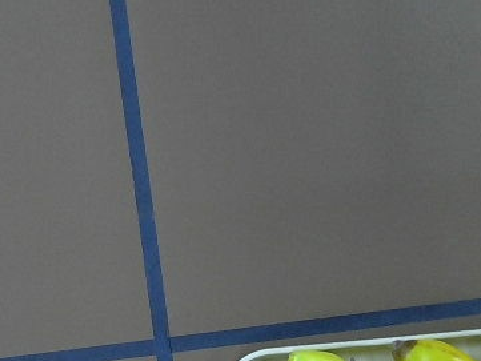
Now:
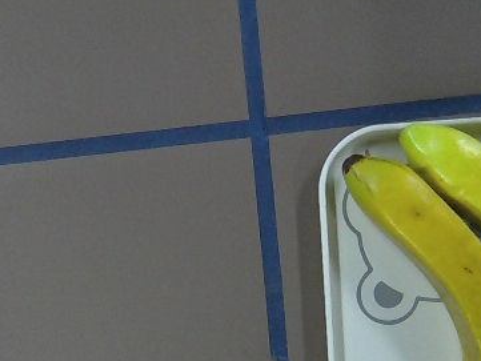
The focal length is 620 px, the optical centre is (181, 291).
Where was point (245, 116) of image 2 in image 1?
[150, 336]
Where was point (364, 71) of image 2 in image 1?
[257, 295]
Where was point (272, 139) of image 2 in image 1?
[176, 356]
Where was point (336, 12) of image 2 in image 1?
[230, 243]
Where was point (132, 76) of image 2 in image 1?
[45, 302]
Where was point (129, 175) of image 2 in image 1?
out of view
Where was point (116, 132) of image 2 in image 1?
[31, 353]
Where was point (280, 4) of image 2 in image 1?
[179, 237]
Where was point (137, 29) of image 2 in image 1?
[50, 260]
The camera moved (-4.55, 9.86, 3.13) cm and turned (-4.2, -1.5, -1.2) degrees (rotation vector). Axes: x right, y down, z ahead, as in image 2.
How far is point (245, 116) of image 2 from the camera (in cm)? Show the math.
Same point in image 1: (150, 336)
Lens distortion: small
Corrected for the turn = (150, 336) rotated by (4.2, 1.5, 1.2) degrees = (166, 290)
Parallax in y = 290 - 116 = 174 px
Pixels from centre = 290 - 291 = -1 px
Depth = (focal length * move down - pixels from centre * move ahead) / parallax = (620 * 9.86 - (-1) * 3.13) / 174 = (6113.2 - (-3.13)) / 174 = 6116.33 / 174 = 35.2 cm
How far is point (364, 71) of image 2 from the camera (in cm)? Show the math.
Same point in image 1: (257, 295)
Lens distortion: small
Corrected for the turn = (257, 295) rotated by (4.2, 1.5, 1.2) degrees = (274, 251)
Parallax in y = 251 - 71 = 180 px
Pixels from centre = 251 - 291 = -40 px
Depth = (focal length * move down - pixels from centre * move ahead) / parallax = (620 * 9.86 - (-40) * 3.13) / 180 = (6113.2 - (-125.2)) / 180 = 6238.4 / 180 = 34.7 cm
